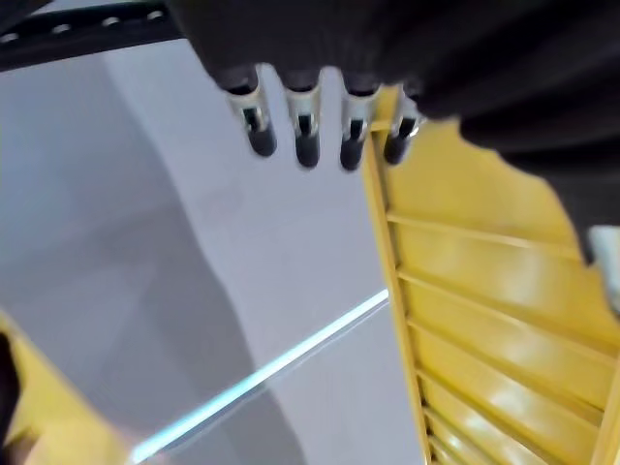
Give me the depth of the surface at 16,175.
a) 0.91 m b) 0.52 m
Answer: b
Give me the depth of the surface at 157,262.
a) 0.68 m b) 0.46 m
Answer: a
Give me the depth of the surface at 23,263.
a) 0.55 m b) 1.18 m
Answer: a
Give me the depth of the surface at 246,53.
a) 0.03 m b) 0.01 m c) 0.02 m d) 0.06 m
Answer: d
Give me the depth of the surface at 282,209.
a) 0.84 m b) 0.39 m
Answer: a
